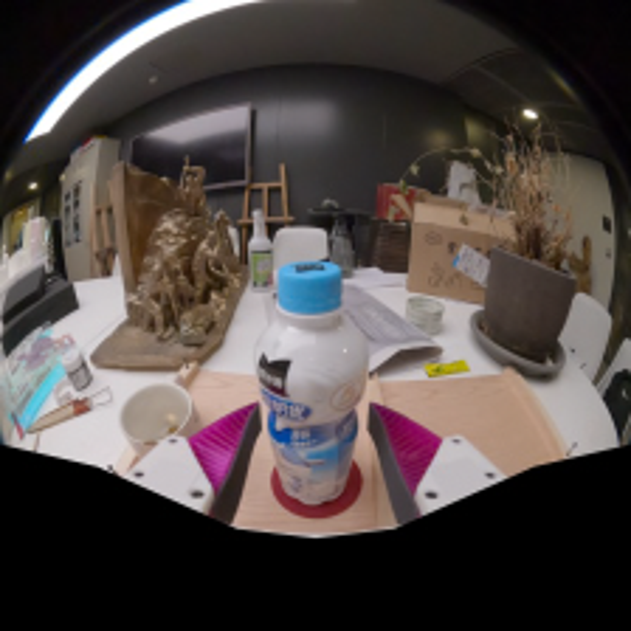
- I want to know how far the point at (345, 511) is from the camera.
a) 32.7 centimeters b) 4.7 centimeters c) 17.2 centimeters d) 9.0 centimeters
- c)
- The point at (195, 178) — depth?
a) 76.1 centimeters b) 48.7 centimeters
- b)
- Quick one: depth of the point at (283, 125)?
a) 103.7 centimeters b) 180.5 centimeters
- b)
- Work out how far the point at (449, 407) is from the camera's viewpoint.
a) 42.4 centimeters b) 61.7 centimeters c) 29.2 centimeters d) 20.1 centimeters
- c)
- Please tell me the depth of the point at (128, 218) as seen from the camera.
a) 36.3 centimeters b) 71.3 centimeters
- a)
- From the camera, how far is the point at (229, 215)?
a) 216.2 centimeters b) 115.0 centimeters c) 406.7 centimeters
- a)
